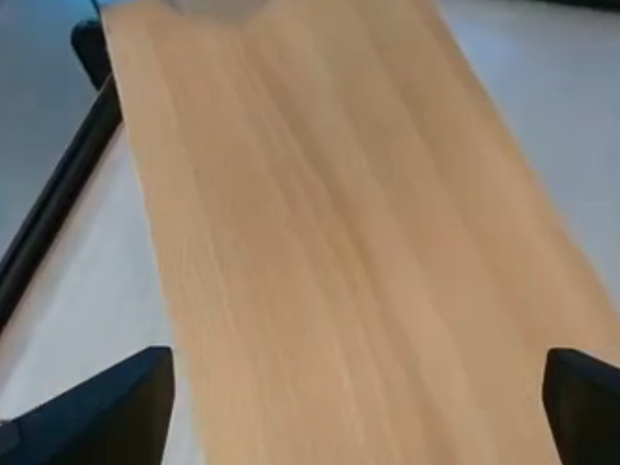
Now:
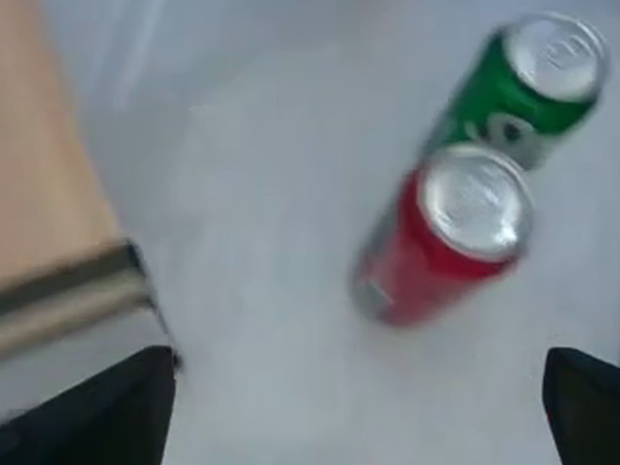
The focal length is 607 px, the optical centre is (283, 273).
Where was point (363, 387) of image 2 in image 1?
out of view
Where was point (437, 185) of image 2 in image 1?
out of view
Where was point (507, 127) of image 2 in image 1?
out of view
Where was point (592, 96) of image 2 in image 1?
out of view
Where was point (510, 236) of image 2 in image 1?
out of view
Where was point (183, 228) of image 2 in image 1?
hidden
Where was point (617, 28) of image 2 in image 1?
out of view
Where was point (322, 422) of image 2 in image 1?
out of view
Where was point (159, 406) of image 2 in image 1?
on the gripper
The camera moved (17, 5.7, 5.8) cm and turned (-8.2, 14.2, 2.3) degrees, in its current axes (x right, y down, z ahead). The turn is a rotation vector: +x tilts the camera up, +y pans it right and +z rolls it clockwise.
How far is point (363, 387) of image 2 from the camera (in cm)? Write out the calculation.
In image 1: out of view, so can't triangulate
Depth by eye ~ 35.6 cm
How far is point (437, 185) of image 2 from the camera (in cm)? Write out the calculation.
In image 1: out of view, so can't triangulate
Depth by eye ~ 26.7 cm
